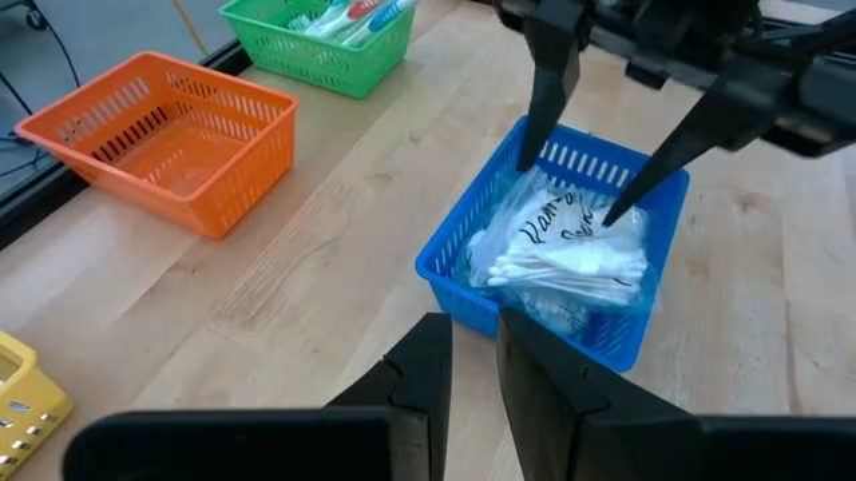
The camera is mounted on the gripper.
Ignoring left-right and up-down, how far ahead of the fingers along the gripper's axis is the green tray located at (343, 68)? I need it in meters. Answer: 0.304 meters forward.
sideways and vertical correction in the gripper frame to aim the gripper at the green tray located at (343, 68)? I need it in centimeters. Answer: It's 8.7 centimeters to the left and 7.1 centimeters up in the gripper's frame.
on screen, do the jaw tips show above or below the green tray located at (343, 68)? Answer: The jaw tips appear below the green tray located at (343, 68) in the image.
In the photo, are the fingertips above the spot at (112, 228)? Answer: No.
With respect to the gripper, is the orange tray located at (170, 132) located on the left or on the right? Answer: I'd say left.
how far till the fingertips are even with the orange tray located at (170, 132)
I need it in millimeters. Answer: Roughly 274 millimeters.
